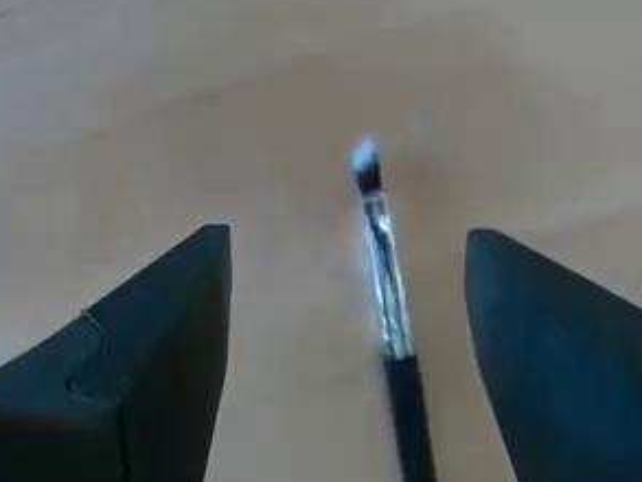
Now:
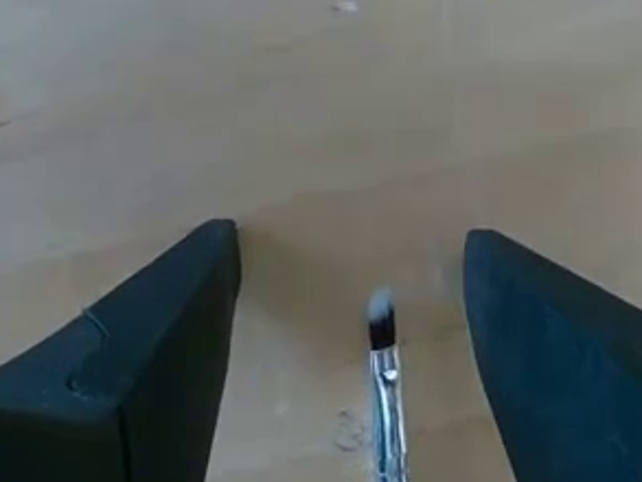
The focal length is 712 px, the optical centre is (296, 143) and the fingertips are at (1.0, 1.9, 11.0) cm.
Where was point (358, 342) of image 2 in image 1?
[348, 191]
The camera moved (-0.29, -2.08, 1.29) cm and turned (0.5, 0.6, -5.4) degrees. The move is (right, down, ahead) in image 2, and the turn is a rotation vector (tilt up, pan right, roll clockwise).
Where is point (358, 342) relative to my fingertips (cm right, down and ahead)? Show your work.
Match in image 1: (348, 191)
Lens distortion: small
With the camera's turn undone = (348, 191) rotated by (-0.5, -0.6, 5.4) degrees = (336, 202)
Disparity in y = 202 - 342 = -140 px
Pixels from centre = 202 - 143 = 59 px
Depth = (focal length · move down - pixels from centre · move ahead) / disparity = (712 · (-2.08) - 59 · 1.29) / (-140) = (-1480.96 - 76.11) / (-140) = -1557.07 / (-140) = 11.1 cm
Right of the camera = (x - centre x) · depth / focal length = (358 - 296) · 11.1 / 712 = 1.0 cm
Down from the camera = (y - centre y) · depth / focal length = (342 - 143) · 11.1 / 712 = 3.1 cm
Offset = (right, down, depth) - fingertips = (1.0, 3.1, 11.1) - (1.0, 1.9, 11.0) = (0.0, 1.2, 0.1) cm
Is that point where the fingertips would close? maybe
